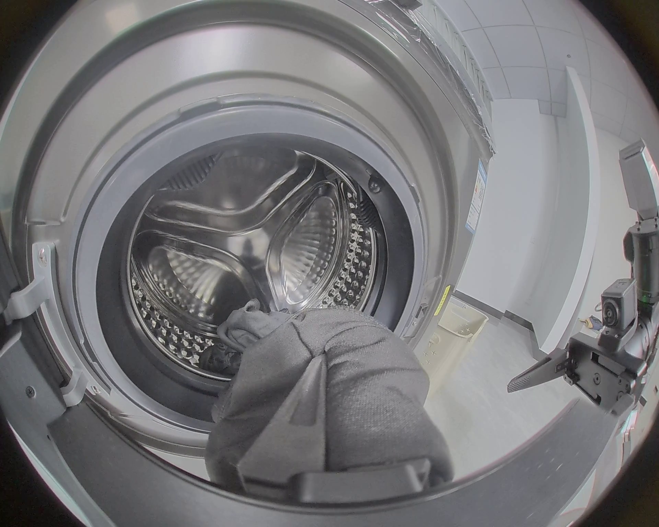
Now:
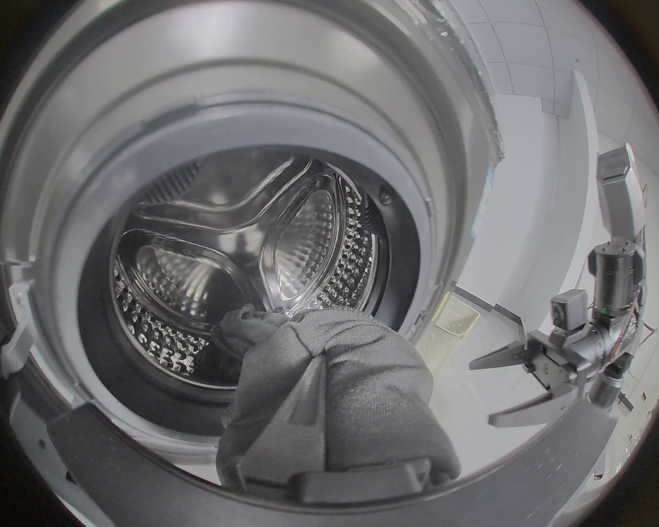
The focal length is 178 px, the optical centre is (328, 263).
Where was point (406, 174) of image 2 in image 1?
[391, 163]
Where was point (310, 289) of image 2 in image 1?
[315, 294]
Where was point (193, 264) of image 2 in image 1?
[202, 267]
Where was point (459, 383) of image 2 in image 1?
[470, 390]
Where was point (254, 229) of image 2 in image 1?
[260, 234]
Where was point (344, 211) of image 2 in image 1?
[347, 216]
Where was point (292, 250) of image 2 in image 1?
[298, 257]
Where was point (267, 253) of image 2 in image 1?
[273, 258]
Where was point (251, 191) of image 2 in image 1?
[257, 197]
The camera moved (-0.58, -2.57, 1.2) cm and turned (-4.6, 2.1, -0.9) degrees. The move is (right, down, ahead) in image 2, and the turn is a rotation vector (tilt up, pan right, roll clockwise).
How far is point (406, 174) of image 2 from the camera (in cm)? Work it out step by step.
Same point in image 1: (391, 163)
Lens distortion: too large to triangulate
Depth by eye ≈ 9.9 cm
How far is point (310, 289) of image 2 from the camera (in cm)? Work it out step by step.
Same point in image 1: (315, 294)
Lens distortion: small
With the camera's turn undone = (315, 294) rotated by (4.6, -2.1, 0.9) degrees = (308, 279)
Disparity in y = 279 − 289 = -10 px
Pixels from centre = 279 − 263 = 16 px
Depth = (focal length × move down − pixels from centre × move ahead) ÷ disparity = (178 × (-2.57) − 16 × 1.2) ÷ (-10) = (-457.46 − 19.2) ÷ (-10) = -476.66 ÷ (-10) = 47.7 cm
